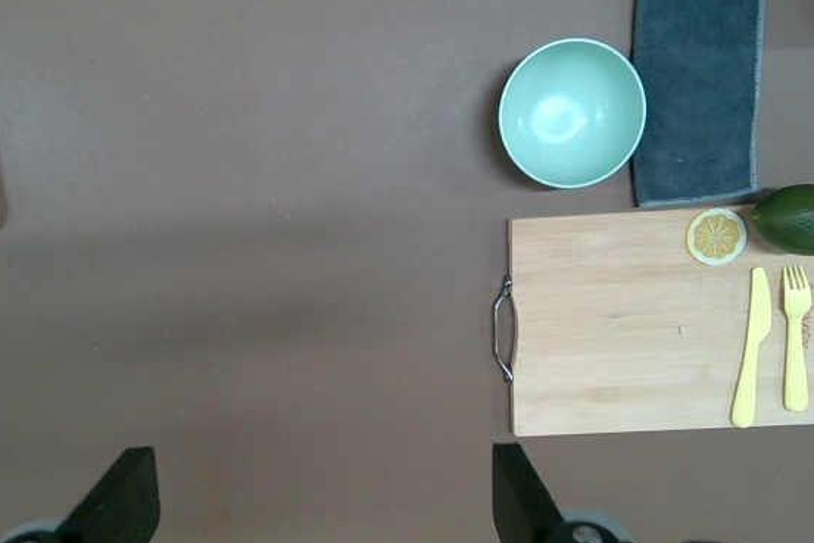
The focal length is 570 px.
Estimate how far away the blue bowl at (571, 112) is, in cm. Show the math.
Real size ≈ 13.4 cm
Edge pixels: (572, 38), (572, 187)
Size in the image = 187 - 38 = 149 px
Depth = focal length · real size / size in the image = 570 · 13.4 / 149 = 51.3 cm
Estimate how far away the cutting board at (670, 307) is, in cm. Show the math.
Real size ≈ 23.4 cm
Edge pixels: (666, 210), (675, 428)
Size in the image = √((675 - 666)² + (428 - 210)²) = 218 px
Depth = focal length · real size / size in the image = 570 · 23.4 / 218 = 61.2 cm
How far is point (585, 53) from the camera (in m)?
0.518
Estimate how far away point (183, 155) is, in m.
0.577
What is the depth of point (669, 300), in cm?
58.1
